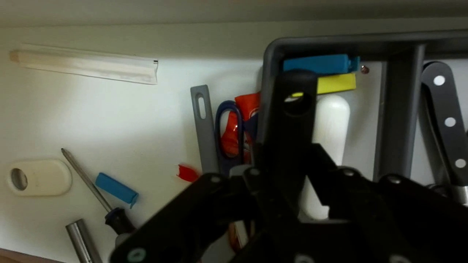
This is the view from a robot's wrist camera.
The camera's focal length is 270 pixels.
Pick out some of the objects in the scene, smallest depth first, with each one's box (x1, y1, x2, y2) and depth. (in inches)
1. blue plastic clip: [283, 54, 360, 75], 8.2 in
2. white plastic handle: [300, 95, 350, 220], 8.9 in
3. scissors: [215, 100, 258, 176], 10.8 in
4. gray plastic handle: [190, 85, 219, 174], 11.0 in
5. screwdriver: [61, 148, 136, 235], 12.6 in
6. blue plastic clip: [95, 172, 139, 209], 12.8 in
7. metal tube: [61, 148, 113, 213], 13.4 in
8. metal tube: [66, 219, 102, 263], 13.5 in

